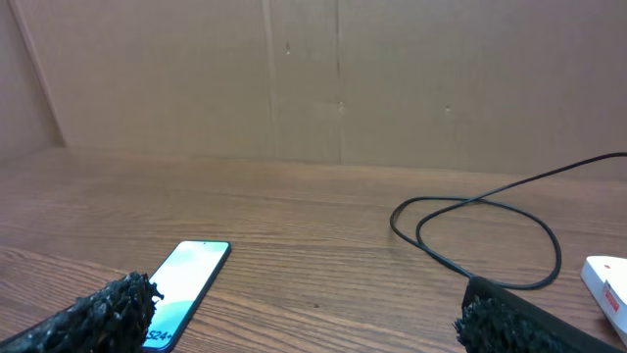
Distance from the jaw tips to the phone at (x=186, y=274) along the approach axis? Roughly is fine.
22 centimeters.

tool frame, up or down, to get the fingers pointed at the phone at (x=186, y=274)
Down.

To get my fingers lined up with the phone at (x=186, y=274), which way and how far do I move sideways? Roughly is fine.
Left: 15 centimeters.

